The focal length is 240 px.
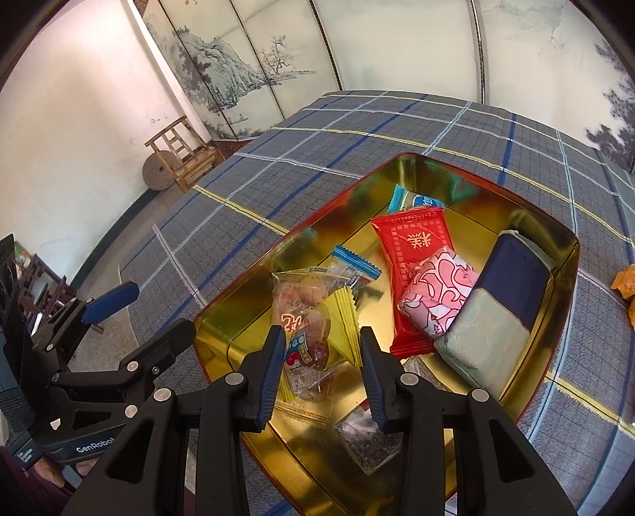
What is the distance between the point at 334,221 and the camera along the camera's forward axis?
193mm

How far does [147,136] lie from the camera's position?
77.14 inches

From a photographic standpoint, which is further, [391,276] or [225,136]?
[225,136]

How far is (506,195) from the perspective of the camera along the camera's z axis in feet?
0.466

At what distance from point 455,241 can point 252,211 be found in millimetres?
231

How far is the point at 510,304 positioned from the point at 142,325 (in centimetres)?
35.9

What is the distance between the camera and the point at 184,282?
254 mm

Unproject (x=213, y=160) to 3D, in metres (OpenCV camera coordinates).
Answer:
(-0.800, -0.831, 1.610)

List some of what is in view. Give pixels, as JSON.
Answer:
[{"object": "tin", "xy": [564, 254]}]

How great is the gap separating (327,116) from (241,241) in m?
0.357

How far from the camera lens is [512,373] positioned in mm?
106

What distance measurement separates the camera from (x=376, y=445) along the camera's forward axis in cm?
9.7

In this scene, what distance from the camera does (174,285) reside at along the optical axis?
0.842ft

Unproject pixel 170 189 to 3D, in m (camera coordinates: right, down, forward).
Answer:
(-1.718, -0.933, 2.350)

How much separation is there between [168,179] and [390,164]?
2.800 metres

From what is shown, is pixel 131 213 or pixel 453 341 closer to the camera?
pixel 453 341

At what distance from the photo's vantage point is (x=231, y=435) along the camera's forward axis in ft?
0.174

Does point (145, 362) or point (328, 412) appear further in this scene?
point (328, 412)
